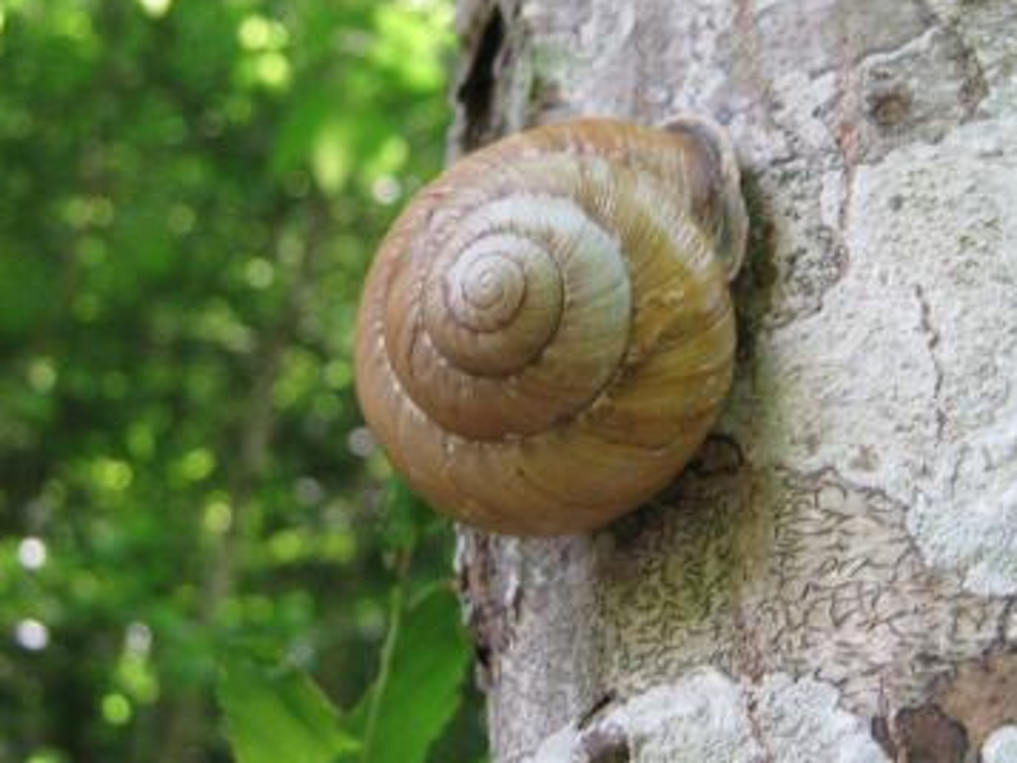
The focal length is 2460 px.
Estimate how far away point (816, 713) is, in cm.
17.1
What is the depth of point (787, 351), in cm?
18.3
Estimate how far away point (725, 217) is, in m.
0.187
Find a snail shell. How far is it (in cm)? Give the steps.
Position in the image: (556, 323)
Edge pixels: (434, 505), (690, 123)
Apparent size = sqrt((690 - 434)^2 + (505 - 123)^2) = 460 px
Real size: about 3.5 cm
Distance from the camera = focal length * real size / apparent size = 2460 * 3.5 / 460 = 18.7 cm
